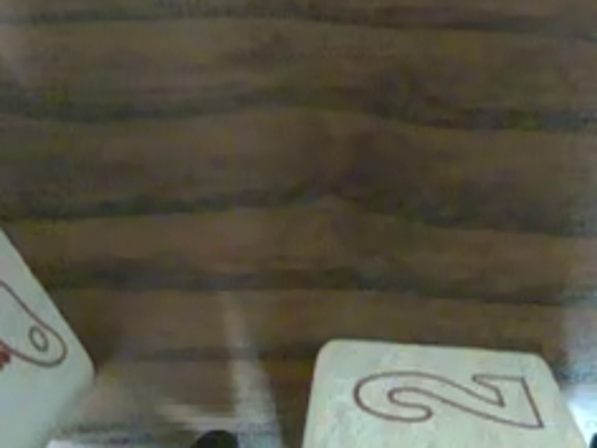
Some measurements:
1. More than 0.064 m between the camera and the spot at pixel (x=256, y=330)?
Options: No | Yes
Yes
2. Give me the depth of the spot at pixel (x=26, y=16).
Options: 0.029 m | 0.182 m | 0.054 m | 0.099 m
0.099 m
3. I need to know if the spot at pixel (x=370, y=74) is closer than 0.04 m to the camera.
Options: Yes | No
No
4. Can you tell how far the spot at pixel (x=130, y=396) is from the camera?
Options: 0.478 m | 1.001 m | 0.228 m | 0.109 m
0.109 m
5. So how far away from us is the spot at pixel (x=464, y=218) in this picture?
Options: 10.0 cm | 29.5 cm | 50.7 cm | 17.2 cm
10.0 cm
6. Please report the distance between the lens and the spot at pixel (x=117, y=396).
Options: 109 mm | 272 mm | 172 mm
109 mm
